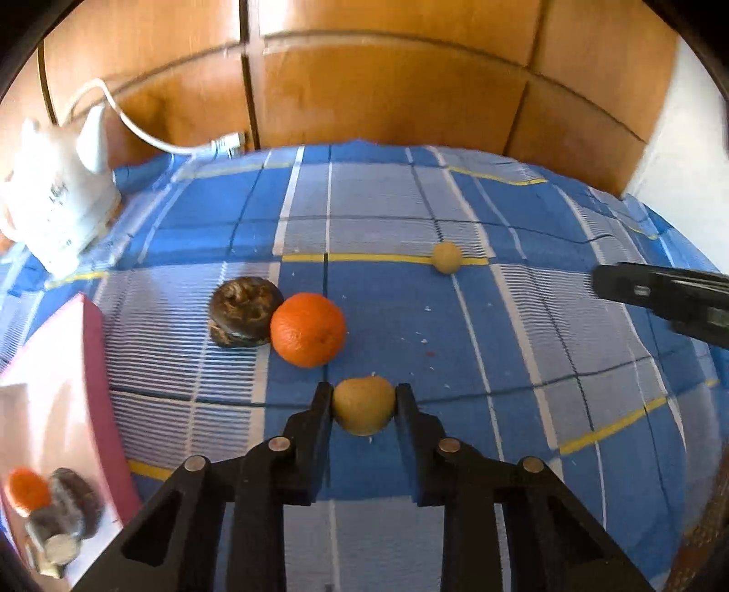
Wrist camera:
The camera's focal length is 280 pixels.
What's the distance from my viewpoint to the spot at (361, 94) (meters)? 0.282 m
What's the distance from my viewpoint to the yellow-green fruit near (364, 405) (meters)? 0.104 m
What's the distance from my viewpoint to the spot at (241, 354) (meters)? 0.156 m
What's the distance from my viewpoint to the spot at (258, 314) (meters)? 0.148 m
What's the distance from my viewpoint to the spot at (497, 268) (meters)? 0.209 m
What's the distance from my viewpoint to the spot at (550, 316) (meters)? 0.187 m
